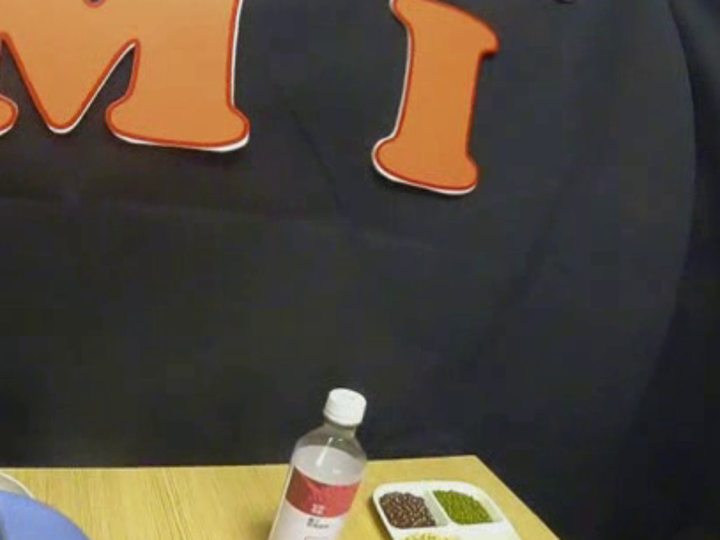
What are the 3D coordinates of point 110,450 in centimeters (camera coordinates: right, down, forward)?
(-29.8, 24.8, 62.0)

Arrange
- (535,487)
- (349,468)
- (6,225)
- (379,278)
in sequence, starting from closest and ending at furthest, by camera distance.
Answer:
1. (349,468)
2. (6,225)
3. (379,278)
4. (535,487)

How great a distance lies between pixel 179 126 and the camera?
577 millimetres

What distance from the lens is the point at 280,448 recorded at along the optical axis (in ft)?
2.342

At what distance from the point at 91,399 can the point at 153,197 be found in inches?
10.95

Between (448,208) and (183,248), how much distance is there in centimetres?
33.2

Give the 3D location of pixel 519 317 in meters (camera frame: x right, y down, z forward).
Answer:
(0.230, 0.062, 0.816)

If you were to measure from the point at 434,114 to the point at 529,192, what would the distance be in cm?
18.0

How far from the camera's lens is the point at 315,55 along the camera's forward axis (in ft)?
2.035

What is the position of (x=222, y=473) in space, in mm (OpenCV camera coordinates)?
(-149, 261, 599)

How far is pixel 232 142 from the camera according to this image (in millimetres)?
604

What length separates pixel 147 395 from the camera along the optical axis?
24.62 inches

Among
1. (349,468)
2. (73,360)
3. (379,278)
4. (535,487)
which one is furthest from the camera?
(535,487)

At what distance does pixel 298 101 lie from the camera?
625 millimetres

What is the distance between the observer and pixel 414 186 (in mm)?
705

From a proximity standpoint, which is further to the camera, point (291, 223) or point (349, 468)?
point (291, 223)

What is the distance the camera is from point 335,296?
69.5cm

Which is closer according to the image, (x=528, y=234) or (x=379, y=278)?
(x=379, y=278)

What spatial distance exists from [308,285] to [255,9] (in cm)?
37.0

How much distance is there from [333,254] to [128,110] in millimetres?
288

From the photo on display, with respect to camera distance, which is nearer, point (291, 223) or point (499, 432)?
point (291, 223)

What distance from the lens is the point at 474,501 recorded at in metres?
0.626

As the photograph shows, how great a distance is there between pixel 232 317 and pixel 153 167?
0.213 metres
